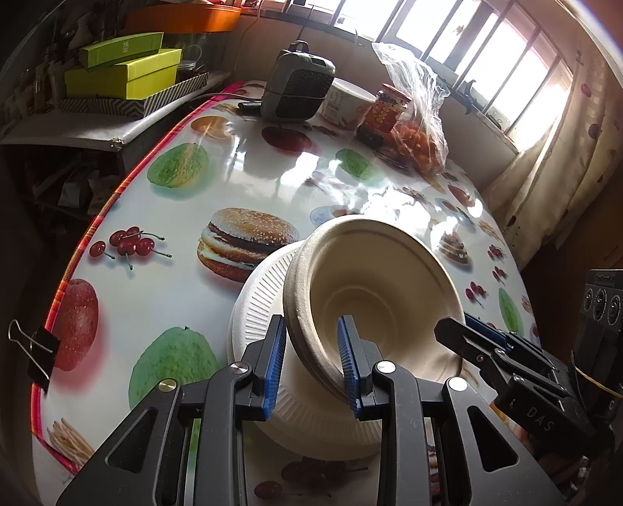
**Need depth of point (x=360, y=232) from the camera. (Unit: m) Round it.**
roughly 0.16 m

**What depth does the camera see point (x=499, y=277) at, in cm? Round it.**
roughly 36 cm

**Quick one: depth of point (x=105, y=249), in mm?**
roughly 154 mm

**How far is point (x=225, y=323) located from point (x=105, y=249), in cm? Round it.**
roughly 13 cm

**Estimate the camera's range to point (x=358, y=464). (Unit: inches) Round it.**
roughly 5 in

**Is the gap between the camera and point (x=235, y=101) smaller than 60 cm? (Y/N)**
Y

